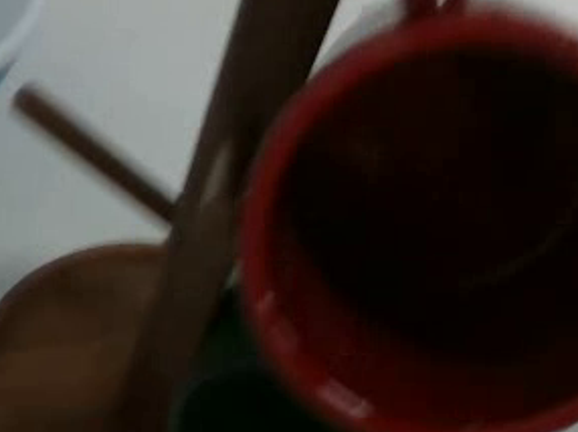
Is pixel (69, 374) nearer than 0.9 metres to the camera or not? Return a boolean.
True
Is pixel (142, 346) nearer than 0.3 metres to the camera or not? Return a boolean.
False
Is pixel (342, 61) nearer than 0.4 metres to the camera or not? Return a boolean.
True
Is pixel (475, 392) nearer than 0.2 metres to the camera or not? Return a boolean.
False
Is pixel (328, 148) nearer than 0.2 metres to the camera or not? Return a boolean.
False
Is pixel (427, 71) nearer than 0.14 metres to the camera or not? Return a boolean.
False
